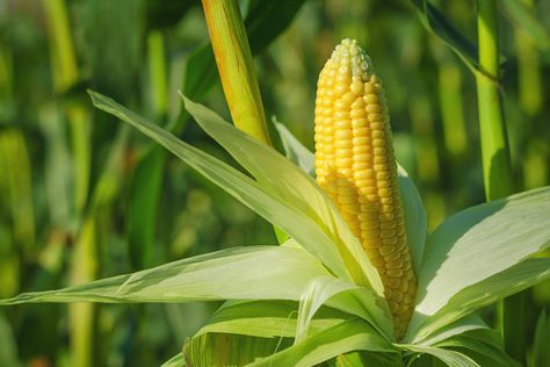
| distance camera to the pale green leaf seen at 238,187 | 75.6 cm |
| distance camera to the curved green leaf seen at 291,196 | 76.7 cm |
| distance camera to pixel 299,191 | 76.1 cm |
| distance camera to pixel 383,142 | 78.2 cm |
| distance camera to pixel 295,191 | 76.3 cm |
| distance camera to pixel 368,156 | 77.7 cm |
